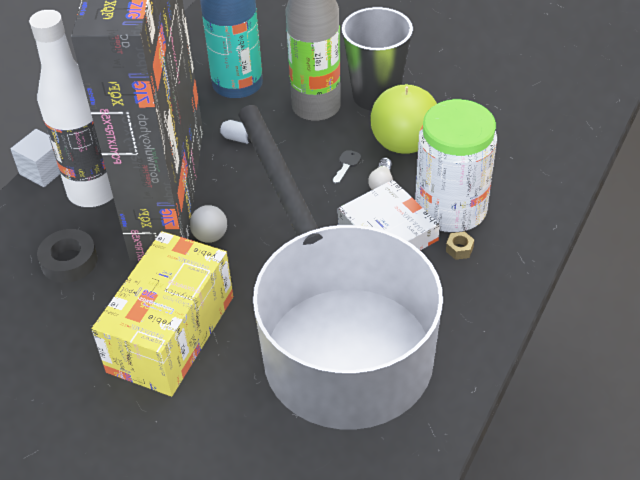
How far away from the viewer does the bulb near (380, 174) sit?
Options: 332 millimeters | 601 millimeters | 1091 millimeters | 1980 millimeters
1091 millimeters
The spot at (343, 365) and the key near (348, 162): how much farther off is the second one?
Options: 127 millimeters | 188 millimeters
188 millimeters
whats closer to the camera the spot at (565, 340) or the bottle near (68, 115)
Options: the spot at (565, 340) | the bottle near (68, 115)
the bottle near (68, 115)
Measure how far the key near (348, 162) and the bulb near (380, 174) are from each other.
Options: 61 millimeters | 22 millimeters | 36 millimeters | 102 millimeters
61 millimeters
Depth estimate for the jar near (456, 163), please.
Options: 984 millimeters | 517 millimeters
984 millimeters
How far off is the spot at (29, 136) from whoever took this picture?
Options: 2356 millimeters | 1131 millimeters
1131 millimeters
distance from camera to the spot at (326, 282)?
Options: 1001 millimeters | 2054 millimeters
1001 millimeters
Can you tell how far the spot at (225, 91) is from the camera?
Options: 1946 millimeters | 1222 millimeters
1222 millimeters
